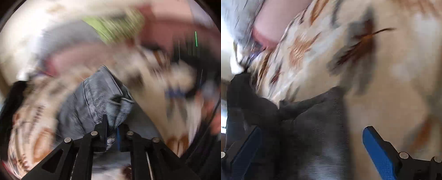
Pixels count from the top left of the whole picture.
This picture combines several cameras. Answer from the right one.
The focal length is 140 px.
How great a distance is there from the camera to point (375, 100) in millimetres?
164

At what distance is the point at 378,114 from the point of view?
155 mm

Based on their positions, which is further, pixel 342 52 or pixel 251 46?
pixel 251 46

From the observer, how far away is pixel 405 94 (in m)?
0.133

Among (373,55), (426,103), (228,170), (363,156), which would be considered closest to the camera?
(228,170)

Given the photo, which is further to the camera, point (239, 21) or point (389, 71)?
point (239, 21)

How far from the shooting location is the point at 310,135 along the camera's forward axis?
7.70 inches

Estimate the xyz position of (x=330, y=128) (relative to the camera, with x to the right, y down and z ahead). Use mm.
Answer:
(0, 53, 182)

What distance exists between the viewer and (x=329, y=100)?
20.7 cm

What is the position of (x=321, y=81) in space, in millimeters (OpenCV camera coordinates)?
(-19, -17, 262)

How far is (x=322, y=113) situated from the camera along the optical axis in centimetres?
20.1

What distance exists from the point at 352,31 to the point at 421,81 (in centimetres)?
15.6

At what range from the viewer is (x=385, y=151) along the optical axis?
0.077 meters

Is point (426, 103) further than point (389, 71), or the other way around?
point (389, 71)

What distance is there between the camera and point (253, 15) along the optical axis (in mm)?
530

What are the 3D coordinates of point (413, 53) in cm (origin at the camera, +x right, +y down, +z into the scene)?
(9.6, -4.0, 13.3)

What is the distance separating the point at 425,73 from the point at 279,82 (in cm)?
42.4

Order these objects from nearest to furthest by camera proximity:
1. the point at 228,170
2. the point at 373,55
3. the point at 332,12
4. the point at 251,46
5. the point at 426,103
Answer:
the point at 228,170, the point at 426,103, the point at 373,55, the point at 332,12, the point at 251,46

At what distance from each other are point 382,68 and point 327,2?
283mm

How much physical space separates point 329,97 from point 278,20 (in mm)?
551

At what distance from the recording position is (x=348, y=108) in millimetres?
194

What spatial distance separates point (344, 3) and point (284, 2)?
378 mm

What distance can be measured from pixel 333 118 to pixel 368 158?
74 millimetres
